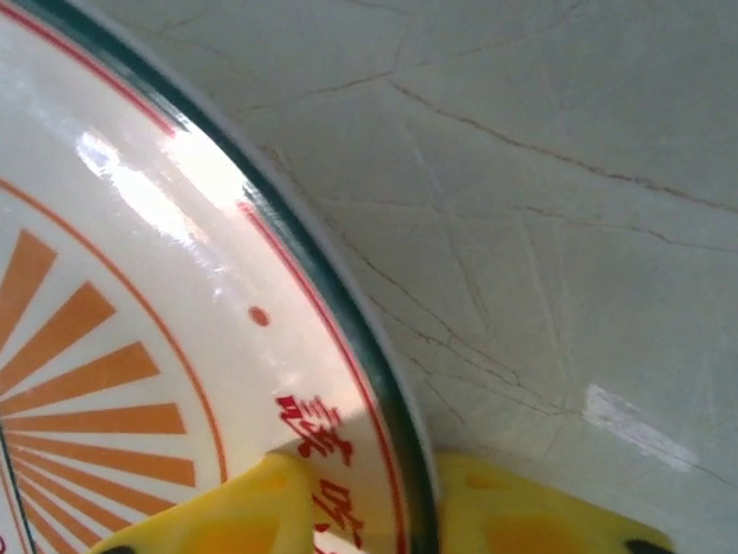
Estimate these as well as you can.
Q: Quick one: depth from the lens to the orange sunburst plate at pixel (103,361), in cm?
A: roughly 8.9 cm
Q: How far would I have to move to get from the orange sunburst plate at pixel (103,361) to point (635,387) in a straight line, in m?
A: roughly 0.083 m
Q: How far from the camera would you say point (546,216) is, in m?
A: roughly 0.073 m
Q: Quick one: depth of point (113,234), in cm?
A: roughly 7.7 cm
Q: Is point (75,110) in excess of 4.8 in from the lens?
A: no
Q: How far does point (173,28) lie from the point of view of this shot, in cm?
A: roughly 7.3 cm
